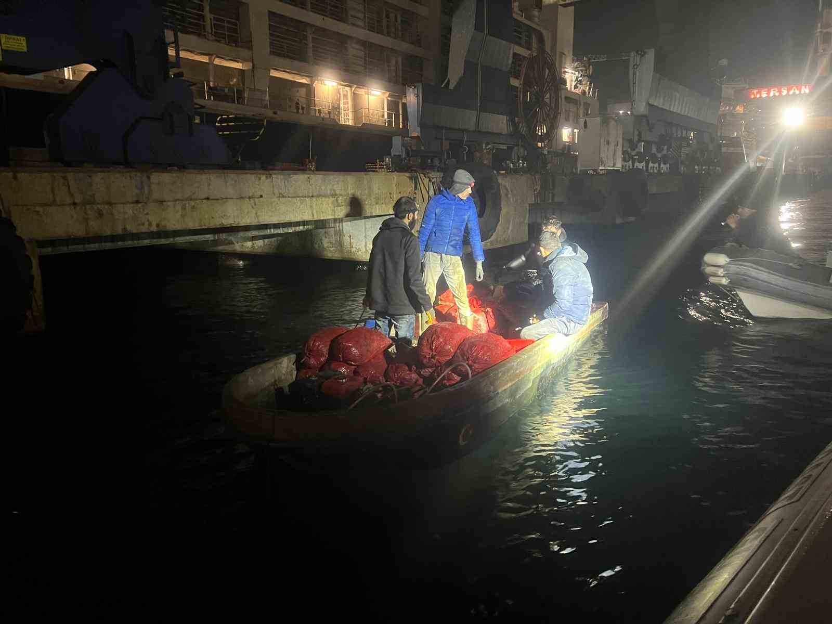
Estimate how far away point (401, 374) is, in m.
4.99
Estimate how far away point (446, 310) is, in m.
7.26
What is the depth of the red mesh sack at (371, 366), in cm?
499.6
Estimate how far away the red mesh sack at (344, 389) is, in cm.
466.8
